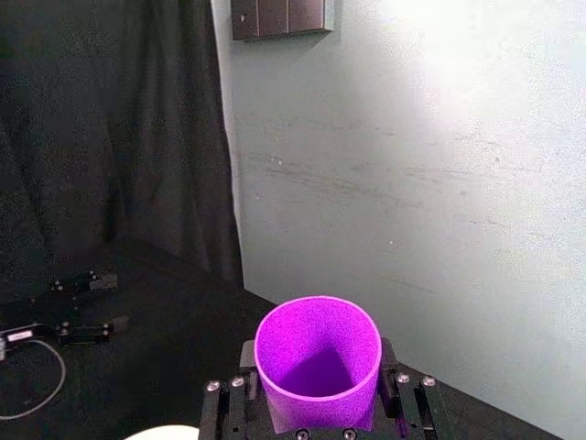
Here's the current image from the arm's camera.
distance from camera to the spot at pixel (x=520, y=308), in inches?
25.9 inches.
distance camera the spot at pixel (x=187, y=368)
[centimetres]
50.3 centimetres.
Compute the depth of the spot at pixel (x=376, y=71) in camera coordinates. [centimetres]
70.2 centimetres.
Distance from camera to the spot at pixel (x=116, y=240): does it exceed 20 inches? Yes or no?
Yes.
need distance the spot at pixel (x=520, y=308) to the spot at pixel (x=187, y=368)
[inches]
23.2 inches.
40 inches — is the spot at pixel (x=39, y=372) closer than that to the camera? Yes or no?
Yes.
